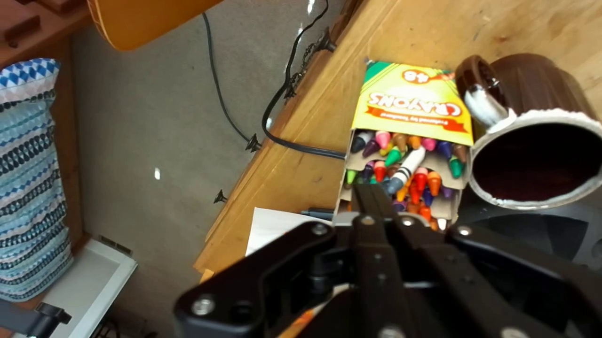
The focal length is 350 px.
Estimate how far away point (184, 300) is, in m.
0.087
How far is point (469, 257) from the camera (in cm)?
11.3
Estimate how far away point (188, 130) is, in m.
1.565
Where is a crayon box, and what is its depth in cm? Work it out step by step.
Position in the image: (410, 104)
Edge pixels: (350, 134), (470, 155)
Size in the image = √((470 - 350)² + (155 - 134)²) = 122 px
Physical size ≈ 7.4 cm
Depth = focal length × physical size / size in the image = 350 × 7.4 / 122 = 21.2 cm
